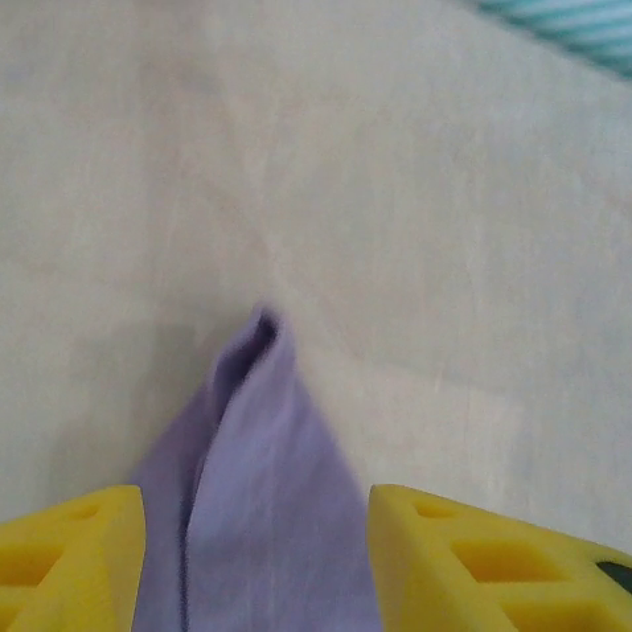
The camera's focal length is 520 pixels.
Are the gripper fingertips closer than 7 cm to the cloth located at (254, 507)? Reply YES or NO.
YES.
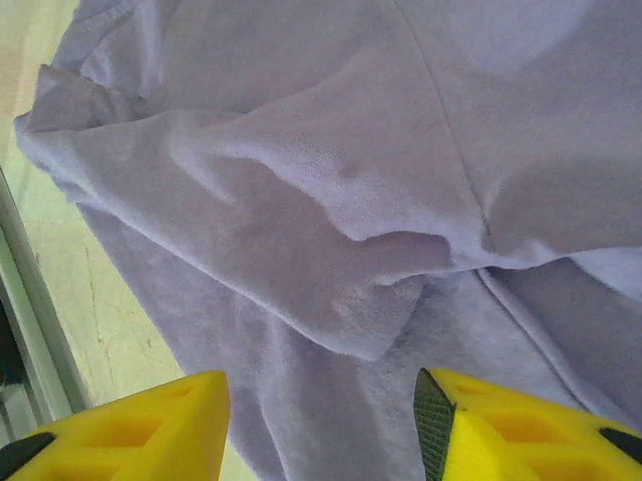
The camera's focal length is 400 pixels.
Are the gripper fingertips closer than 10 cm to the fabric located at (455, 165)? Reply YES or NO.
YES.
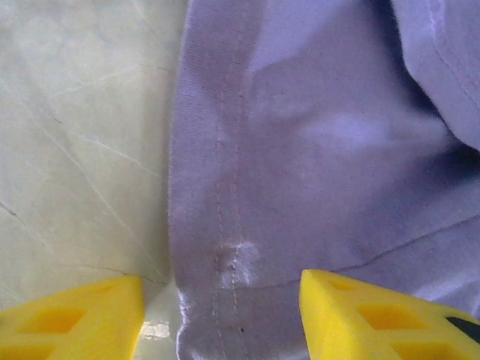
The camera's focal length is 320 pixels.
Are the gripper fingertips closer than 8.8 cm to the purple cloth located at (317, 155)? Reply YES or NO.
YES.
